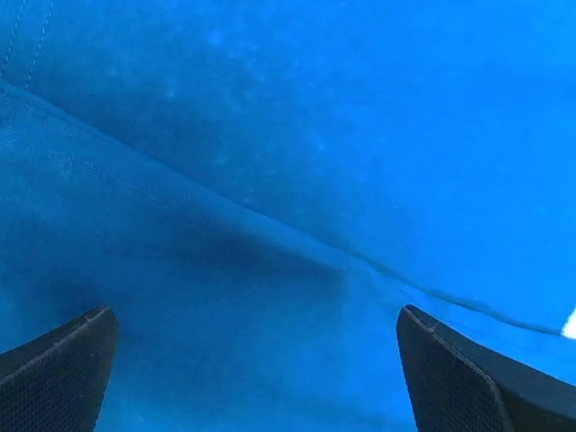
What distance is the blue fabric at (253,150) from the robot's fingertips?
2.1 inches

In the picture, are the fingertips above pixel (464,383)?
yes

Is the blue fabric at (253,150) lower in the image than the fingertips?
no

